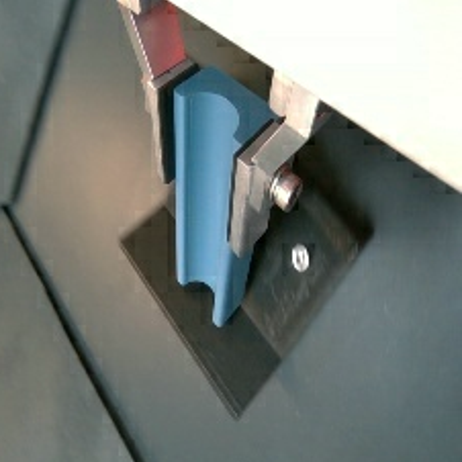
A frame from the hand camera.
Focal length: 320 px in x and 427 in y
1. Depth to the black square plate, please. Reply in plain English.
Seen from the camera, the black square plate lies at a depth of 19.8 centimetres.
